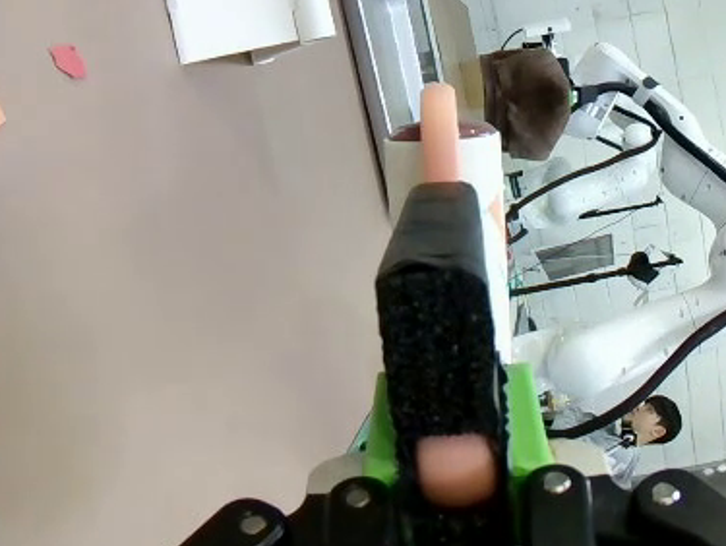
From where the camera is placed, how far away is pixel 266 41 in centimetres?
47.0

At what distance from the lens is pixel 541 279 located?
2.998 m

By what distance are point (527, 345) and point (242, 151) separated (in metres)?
0.785

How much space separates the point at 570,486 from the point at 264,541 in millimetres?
47

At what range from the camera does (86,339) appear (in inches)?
13.06

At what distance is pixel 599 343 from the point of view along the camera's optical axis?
1.062 metres

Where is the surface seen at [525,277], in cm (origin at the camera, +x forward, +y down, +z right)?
(302.3, 2.4, 71.5)

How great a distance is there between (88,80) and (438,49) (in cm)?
203.5

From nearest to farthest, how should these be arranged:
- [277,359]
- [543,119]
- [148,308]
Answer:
[148,308], [277,359], [543,119]

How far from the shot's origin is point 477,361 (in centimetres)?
10.6

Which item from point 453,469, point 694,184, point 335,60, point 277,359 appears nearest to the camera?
point 453,469

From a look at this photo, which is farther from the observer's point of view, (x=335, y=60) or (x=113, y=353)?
(x=335, y=60)

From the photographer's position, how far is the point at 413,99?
1.138 metres

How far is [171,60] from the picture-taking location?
443 mm

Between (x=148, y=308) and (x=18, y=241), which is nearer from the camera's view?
(x=18, y=241)

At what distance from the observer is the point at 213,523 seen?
3.94 inches

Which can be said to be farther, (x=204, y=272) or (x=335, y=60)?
(x=335, y=60)

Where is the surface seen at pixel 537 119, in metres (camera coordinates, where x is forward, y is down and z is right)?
(0.907, -0.208, 0.234)

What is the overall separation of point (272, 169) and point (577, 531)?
20.24 inches

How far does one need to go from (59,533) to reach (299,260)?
358 mm

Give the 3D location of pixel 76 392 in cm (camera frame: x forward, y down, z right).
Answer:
(31.8, 5.8, -14.0)

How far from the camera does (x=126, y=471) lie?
34.3 cm

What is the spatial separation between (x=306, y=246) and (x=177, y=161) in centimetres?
20.4
